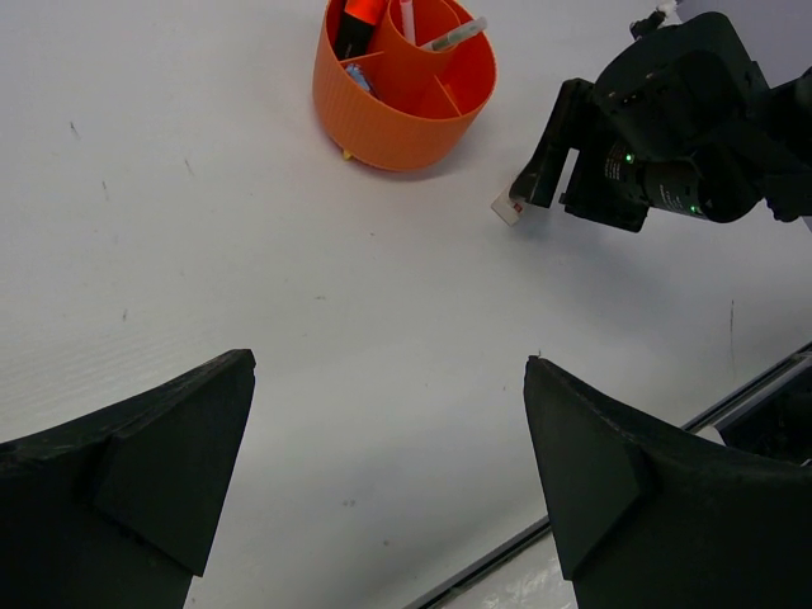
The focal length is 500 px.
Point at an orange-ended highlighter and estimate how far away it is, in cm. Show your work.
Location: (353, 37)
Opposite edges: (340, 22), (372, 33)
Size in the image = sqrt((372 - 340)**2 + (33 - 22)**2) = 34 px
Real size ~ 2.7 cm
Depth = focal length * real size / size in the image = 500 * 2.7 / 34 = 39.7 cm
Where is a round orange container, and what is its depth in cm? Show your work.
Location: (429, 95)
Opposite edges: (314, 85), (494, 85)
Size in the image = 494 - 314 = 180 px
Real size ~ 15.1 cm
Depth = focal length * real size / size in the image = 500 * 15.1 / 180 = 41.9 cm
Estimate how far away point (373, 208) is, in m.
0.45
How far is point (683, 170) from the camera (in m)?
0.31
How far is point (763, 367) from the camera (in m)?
0.56
